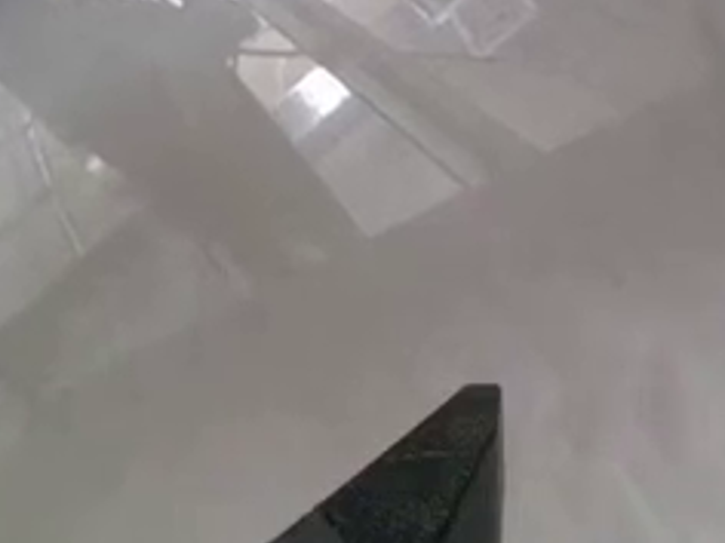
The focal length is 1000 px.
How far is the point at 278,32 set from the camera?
0.417 meters

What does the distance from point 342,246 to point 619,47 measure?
0.103m

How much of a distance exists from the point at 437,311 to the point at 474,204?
0.123ft

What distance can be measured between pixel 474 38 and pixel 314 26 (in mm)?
89

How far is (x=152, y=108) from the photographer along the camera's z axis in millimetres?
429

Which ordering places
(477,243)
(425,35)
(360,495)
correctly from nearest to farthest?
(360,495) → (477,243) → (425,35)

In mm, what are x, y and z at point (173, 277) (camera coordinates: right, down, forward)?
(-59, 2, 339)

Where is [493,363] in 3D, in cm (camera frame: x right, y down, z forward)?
(3.2, 2.2, 24.0)

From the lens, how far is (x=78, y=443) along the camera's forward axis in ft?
1.017

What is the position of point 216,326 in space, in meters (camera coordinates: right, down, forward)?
(-0.042, 0.017, 0.310)

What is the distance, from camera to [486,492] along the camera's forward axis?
0.089m

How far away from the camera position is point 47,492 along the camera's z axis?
303 millimetres

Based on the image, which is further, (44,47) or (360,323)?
(44,47)

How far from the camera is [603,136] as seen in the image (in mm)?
270

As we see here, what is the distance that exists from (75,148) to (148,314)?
5.42 inches

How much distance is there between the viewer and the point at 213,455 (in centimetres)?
27.4

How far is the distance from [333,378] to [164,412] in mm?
58

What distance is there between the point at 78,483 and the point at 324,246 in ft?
0.315

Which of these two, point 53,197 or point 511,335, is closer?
point 511,335

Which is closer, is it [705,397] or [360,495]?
[360,495]

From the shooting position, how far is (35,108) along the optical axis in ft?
1.612

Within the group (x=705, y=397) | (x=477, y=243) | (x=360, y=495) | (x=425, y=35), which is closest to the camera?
(x=360, y=495)

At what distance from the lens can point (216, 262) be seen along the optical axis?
33.1cm
